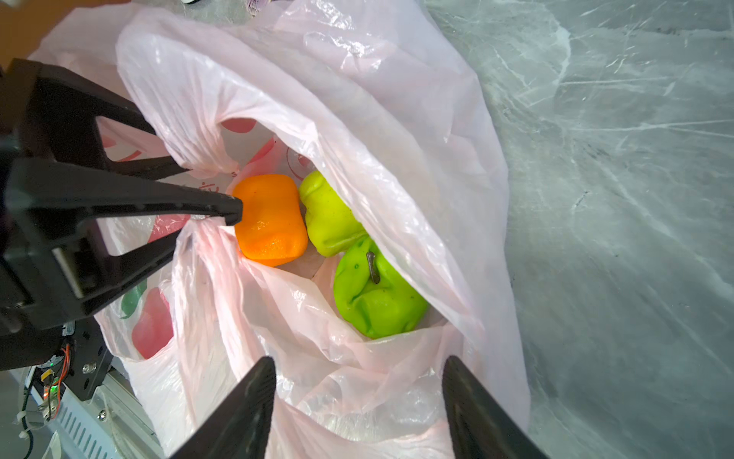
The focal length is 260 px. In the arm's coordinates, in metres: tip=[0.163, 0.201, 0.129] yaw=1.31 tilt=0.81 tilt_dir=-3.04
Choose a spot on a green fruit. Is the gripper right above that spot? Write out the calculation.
Green fruit: at (377, 302)
Going straight down, the gripper lands at: (388, 345)
Error right in the image ~ -0.006 m
Error up in the image ~ 0.022 m
Image right, in the arm's axes = (cos(yaw), sin(yaw)) = (cos(1.31), sin(1.31)) = (0.258, 0.966)
Image up, in the arm's axes = (-sin(yaw), cos(yaw)) = (-0.966, 0.258)
Move = error right * image right + error up * image up = -0.006 * (0.258, 0.966) + 0.022 * (-0.966, 0.258) = (-0.023, 0.000) m
Target = tip + move = (0.163, 0.201) + (-0.023, 0.000) = (0.140, 0.201) m
Distance to move = sqrt((-0.023)**2 + 0.000**2) = 0.023 m
Lined up (within 0.02 m)? 0.023 >= 0.02, so no
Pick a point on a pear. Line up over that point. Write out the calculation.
Pear: at (330, 222)
Going straight down, the gripper lands at: (388, 345)
Error right in the image ~ -0.041 m
Error up in the image ~ 0.073 m
Image right, in the arm's axes = (cos(yaw), sin(yaw)) = (cos(1.31), sin(1.31)) = (0.258, 0.966)
Image up, in the arm's axes = (-sin(yaw), cos(yaw)) = (-0.966, 0.258)
Move = error right * image right + error up * image up = -0.041 * (0.258, 0.966) + 0.073 * (-0.966, 0.258) = (-0.081, -0.021) m
Target = tip + move = (0.163, 0.201) + (-0.081, -0.021) = (0.082, 0.180) m
Distance to move = sqrt((-0.081)**2 + (-0.021)**2) = 0.084 m
Already lined up (within 0.02 m)? 0.084 >= 0.02, so no
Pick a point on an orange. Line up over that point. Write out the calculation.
Orange: at (270, 222)
Going straight down, the gripper lands at: (388, 345)
Error right in the image ~ -0.079 m
Error up in the image ~ 0.072 m
Image right, in the arm's axes = (cos(yaw), sin(yaw)) = (cos(1.31), sin(1.31)) = (0.258, 0.966)
Image up, in the arm's axes = (-sin(yaw), cos(yaw)) = (-0.966, 0.258)
Move = error right * image right + error up * image up = -0.079 * (0.258, 0.966) + 0.072 * (-0.966, 0.258) = (-0.090, -0.058) m
Target = tip + move = (0.163, 0.201) + (-0.090, -0.058) = (0.073, 0.143) m
Distance to move = sqrt((-0.090)**2 + (-0.058)**2) = 0.107 m
Already lined up (within 0.02 m)? 0.107 >= 0.02, so no
